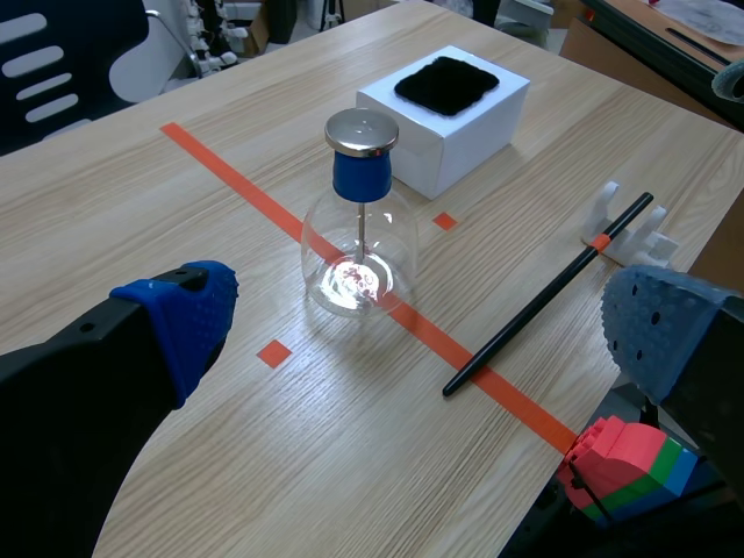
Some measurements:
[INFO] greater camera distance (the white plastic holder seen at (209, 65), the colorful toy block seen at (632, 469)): The white plastic holder.
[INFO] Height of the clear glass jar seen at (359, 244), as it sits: 6.1 in.
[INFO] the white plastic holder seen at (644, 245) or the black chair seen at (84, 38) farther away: The black chair.
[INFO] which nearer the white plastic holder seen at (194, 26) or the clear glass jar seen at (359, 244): The clear glass jar.
